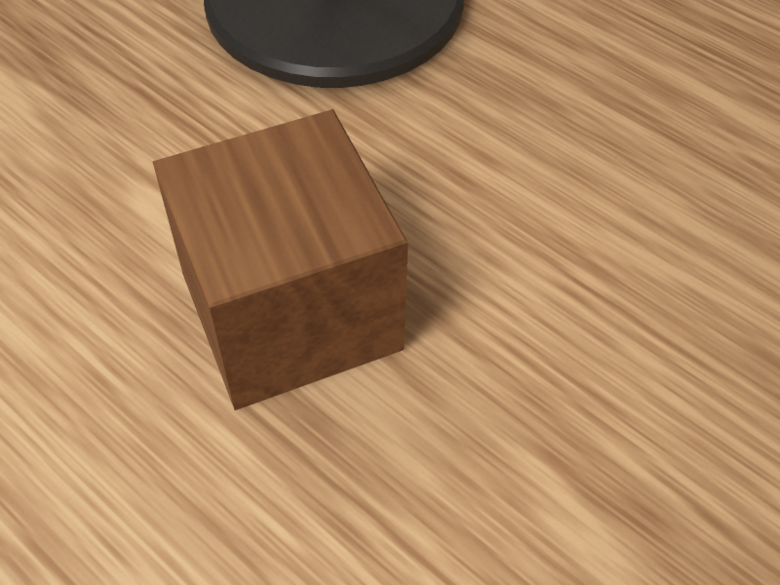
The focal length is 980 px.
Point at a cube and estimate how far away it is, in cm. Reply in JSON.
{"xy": [287, 255], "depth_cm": 20.3}
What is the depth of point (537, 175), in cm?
27.6
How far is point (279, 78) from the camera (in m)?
0.294
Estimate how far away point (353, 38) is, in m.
0.297
